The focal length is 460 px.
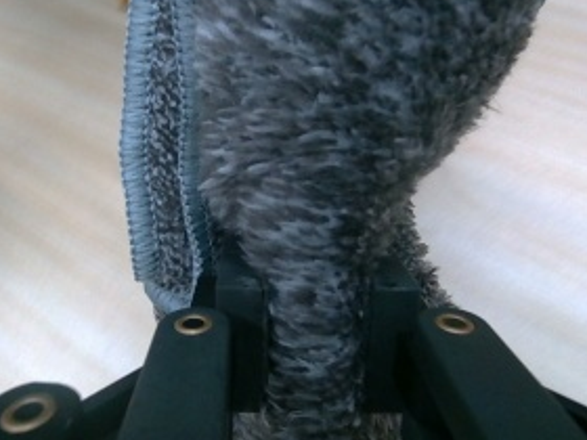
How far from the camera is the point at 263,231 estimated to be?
76 millimetres

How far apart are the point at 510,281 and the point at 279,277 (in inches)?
5.24

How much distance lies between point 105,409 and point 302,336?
3.3 centimetres

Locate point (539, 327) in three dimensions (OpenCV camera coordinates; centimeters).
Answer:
(8.9, 3.9, 17.1)

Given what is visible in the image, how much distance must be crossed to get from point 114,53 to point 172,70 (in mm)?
192

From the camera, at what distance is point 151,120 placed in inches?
3.43

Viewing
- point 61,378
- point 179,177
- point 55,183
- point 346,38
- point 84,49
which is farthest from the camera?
point 84,49

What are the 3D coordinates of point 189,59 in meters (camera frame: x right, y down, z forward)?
(-0.018, -0.028, 0.078)

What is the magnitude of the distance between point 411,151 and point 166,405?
0.164 ft

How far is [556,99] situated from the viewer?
21.1cm

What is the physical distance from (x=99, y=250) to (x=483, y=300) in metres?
0.160

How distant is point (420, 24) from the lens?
63 mm

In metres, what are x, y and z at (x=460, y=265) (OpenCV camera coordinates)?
(0.064, 0.018, 0.183)

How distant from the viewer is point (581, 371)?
0.164 m

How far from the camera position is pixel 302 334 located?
7.7cm

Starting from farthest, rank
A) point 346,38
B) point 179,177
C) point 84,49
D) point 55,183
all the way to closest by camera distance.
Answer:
1. point 84,49
2. point 55,183
3. point 179,177
4. point 346,38

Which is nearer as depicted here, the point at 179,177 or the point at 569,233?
the point at 179,177

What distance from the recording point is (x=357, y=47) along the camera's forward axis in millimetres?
64

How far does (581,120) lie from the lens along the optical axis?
0.673 ft

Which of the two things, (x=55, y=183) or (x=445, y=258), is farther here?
(x=55, y=183)

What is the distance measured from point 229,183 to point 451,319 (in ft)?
0.140

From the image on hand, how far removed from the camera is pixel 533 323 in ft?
0.564
